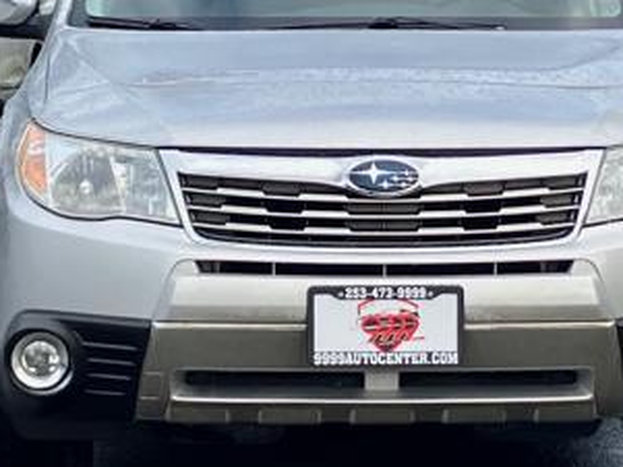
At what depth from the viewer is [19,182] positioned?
445 cm

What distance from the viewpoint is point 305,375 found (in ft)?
13.8

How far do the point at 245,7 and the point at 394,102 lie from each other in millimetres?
969

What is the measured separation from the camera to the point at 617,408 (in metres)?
4.27

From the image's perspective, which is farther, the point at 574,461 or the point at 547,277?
the point at 574,461

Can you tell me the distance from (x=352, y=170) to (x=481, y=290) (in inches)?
15.1

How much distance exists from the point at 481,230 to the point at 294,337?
0.48 meters

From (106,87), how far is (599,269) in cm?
126

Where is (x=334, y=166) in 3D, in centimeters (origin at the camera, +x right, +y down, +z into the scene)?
(5, -15, 420)

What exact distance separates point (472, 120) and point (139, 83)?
83cm

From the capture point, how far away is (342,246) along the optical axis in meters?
4.20

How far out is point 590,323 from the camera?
417 centimetres

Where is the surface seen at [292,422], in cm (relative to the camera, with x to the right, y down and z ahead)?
(-4, 42, 423)

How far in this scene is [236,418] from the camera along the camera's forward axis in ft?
14.0

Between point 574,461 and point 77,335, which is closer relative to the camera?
point 77,335

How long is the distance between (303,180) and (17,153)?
0.75 meters

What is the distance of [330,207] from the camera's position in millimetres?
4208

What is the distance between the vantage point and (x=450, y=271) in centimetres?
420

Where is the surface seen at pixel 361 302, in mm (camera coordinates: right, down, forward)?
(107, 150, 4151)

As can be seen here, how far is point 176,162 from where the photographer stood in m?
4.25
